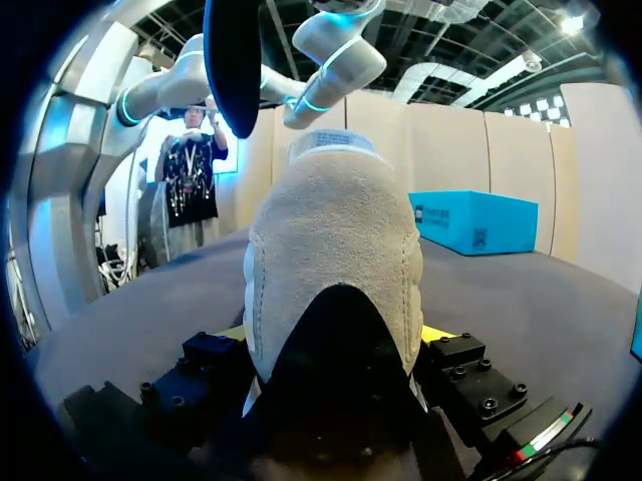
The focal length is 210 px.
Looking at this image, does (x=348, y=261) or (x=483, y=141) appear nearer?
(x=348, y=261)

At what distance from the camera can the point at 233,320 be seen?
17.9 centimetres

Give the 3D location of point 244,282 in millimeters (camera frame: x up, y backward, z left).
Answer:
(-50, -275, 128)

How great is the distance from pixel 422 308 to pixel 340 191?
176 millimetres

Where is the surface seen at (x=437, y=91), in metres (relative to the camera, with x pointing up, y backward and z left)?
(4.096, -3.973, -2.718)

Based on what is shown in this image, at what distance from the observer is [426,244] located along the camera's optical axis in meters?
0.512

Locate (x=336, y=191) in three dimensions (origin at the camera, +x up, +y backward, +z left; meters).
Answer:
(0.022, -0.085, -0.001)

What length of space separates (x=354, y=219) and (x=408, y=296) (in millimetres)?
39

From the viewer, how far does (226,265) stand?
34.9 cm

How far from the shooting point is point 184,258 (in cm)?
38.4

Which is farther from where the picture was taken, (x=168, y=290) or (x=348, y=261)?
(x=168, y=290)

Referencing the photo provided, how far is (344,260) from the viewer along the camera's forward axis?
8.0cm

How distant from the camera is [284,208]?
85 millimetres

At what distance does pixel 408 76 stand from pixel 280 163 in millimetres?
4423

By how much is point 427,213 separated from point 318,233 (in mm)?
569

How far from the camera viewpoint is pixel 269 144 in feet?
6.086

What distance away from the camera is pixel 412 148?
5.596ft

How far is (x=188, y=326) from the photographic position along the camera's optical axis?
0.156m

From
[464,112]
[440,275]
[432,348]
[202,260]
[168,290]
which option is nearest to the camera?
[432,348]

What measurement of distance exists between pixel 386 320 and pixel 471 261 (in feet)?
1.239

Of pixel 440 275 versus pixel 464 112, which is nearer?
pixel 440 275

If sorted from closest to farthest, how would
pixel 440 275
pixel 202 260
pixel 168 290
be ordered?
1. pixel 168 290
2. pixel 440 275
3. pixel 202 260

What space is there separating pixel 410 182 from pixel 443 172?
33.9cm
